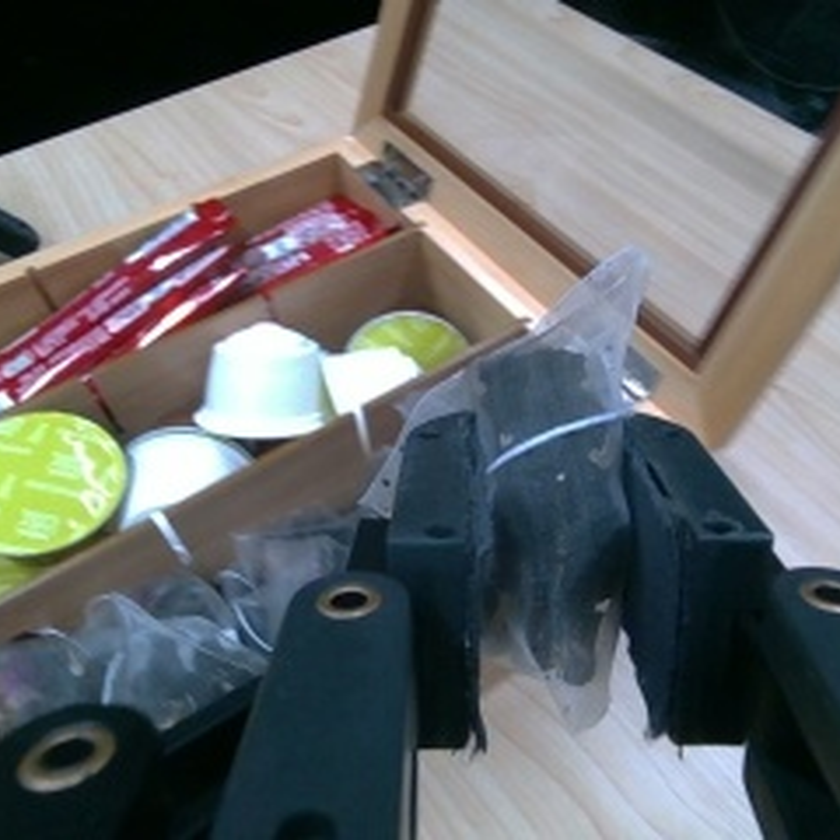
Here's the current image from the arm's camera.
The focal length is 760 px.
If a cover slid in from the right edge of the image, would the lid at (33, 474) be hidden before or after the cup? after
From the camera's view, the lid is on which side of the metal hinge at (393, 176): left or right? left
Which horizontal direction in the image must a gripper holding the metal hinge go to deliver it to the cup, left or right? left
